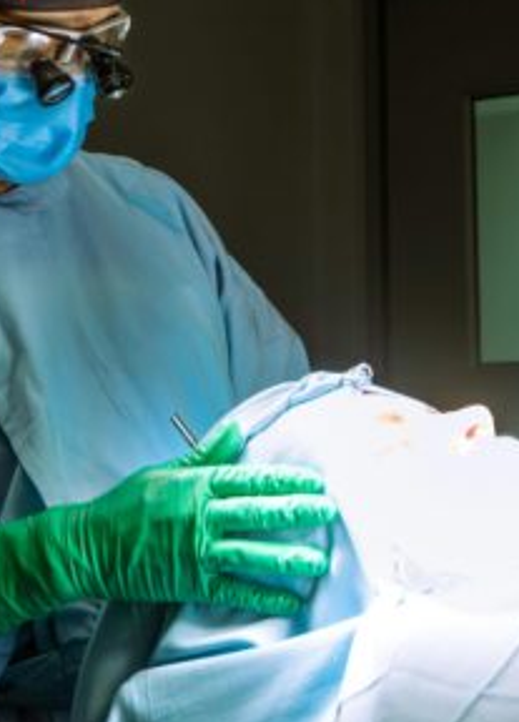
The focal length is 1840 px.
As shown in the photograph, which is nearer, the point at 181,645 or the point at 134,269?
the point at 181,645

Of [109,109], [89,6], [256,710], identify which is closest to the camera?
[256,710]

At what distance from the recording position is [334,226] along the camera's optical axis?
428cm

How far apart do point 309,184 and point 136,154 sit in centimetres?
56

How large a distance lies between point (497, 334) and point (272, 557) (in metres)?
2.71

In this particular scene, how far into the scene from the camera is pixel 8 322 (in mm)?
1704

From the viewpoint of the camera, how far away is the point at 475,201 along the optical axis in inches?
160

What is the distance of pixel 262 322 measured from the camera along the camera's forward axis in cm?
197

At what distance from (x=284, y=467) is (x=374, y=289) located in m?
2.81

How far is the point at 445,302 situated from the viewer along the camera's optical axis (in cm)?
407

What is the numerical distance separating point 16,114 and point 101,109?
2.05 metres

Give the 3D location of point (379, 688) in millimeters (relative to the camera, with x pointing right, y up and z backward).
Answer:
(79, -216, -1243)

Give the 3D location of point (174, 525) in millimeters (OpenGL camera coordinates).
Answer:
(-64, -122, -1381)

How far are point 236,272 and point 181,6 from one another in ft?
7.09

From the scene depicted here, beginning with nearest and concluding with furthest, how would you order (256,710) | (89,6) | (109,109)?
1. (256,710)
2. (89,6)
3. (109,109)

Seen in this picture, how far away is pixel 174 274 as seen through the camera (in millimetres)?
1871

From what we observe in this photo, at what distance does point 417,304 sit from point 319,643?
283cm

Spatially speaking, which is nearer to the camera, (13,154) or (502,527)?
(502,527)

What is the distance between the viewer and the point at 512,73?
397 centimetres

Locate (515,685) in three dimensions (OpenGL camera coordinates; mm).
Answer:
(162, -205, -1191)

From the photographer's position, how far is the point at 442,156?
4.09 m

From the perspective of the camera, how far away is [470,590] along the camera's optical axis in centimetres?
133

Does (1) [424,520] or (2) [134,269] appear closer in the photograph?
(1) [424,520]
